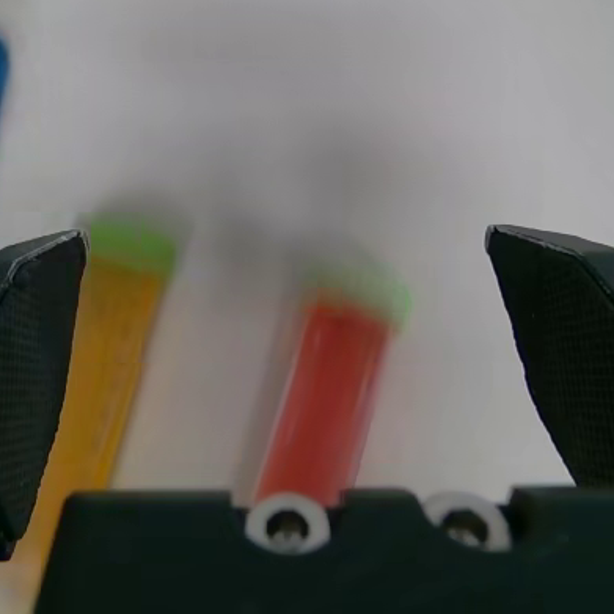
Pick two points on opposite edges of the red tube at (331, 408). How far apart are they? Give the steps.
Real size: about 2.5 cm
Endpoints: (284, 396), (369, 419)
Size in pixels = sqrt((369 - 284)^2 + (419 - 396)^2) = 88 px
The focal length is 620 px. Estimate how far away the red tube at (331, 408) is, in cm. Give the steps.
Distance from the camera = focal length * real size / size in pixels = 620 * 2.5 / 88 = 17.6 cm
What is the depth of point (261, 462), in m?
0.19
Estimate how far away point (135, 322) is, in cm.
18.4
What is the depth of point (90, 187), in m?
0.21
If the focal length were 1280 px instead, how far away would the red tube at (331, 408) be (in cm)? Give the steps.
Distance from the camera = focal length * real size / size in pixels = 1280 * 2.5 / 88 = 36.4 cm
